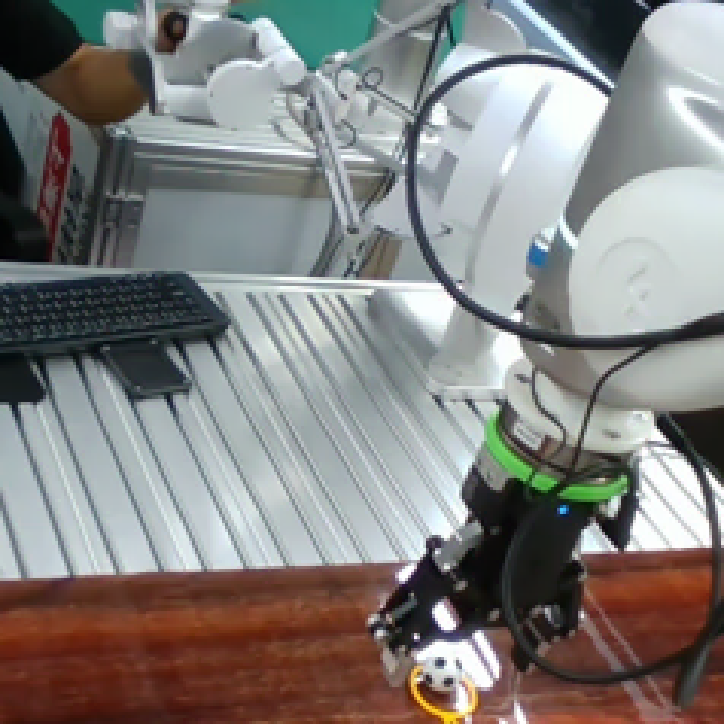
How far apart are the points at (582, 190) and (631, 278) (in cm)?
17.4
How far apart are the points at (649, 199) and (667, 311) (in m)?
0.046
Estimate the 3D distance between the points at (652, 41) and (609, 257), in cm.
16.1
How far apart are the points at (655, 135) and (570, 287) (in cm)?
12.4
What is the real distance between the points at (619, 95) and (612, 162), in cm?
3.3
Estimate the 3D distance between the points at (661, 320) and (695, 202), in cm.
4.7
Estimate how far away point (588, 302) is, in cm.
57.6
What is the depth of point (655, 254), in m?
0.544
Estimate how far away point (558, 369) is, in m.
0.745
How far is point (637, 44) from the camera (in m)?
0.678
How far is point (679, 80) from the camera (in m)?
0.648
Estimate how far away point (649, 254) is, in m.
0.547
